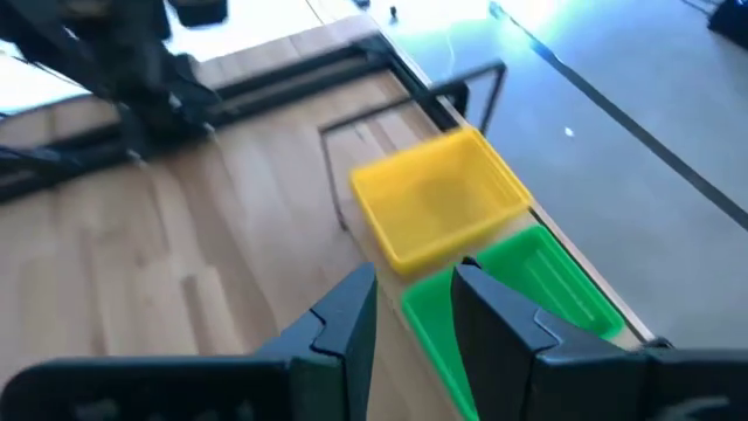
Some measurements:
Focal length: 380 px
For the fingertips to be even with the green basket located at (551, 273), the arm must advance 22.2 centimeters.
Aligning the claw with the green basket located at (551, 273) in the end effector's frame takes 15.3 centimeters right and 12.5 centimeters down.
